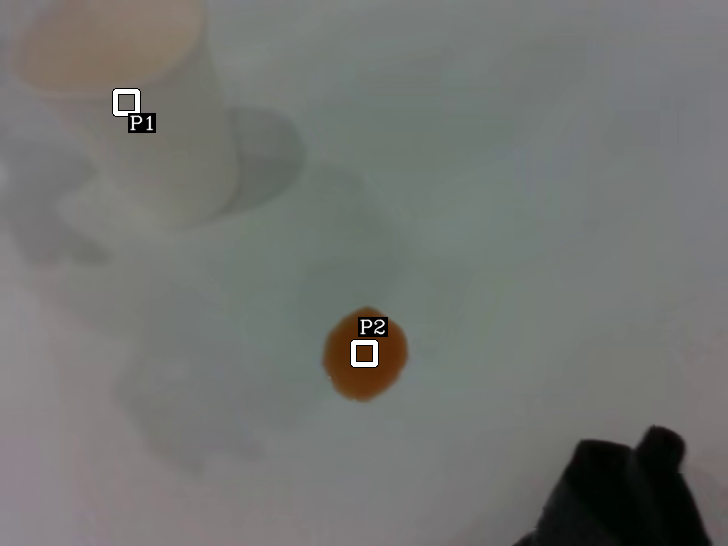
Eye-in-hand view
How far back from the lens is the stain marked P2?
0.262 metres.
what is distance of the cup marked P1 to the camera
0.246 metres.
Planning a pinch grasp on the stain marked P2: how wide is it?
0.034 metres.
